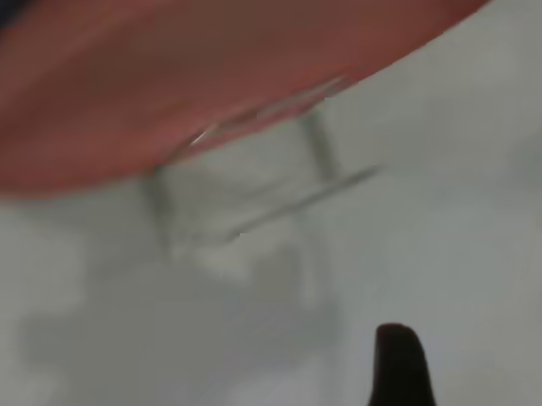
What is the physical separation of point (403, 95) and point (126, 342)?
0.638 ft

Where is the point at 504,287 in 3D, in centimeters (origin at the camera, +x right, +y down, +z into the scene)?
(13.1, 4.8, 36.1)

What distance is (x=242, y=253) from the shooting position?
0.34 metres

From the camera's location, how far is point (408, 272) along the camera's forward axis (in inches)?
13.83

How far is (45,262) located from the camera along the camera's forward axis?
317 mm

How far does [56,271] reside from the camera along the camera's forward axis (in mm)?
318

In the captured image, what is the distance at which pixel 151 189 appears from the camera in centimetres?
32.8

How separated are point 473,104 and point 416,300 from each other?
0.11m

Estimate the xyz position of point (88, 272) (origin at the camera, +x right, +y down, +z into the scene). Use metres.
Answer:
(-0.089, 0.034, 0.321)

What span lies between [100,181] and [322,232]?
116 mm

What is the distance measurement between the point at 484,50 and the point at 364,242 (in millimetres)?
127

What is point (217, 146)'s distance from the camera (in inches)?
12.84

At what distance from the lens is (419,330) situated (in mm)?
351

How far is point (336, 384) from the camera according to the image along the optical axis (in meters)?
0.34

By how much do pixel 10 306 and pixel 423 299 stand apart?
0.21m

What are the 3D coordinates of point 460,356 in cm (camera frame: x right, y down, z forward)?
(10.5, 8.5, 35.5)

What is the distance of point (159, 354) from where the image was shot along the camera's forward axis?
326 millimetres

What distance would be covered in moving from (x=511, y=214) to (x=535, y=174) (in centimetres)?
2.7
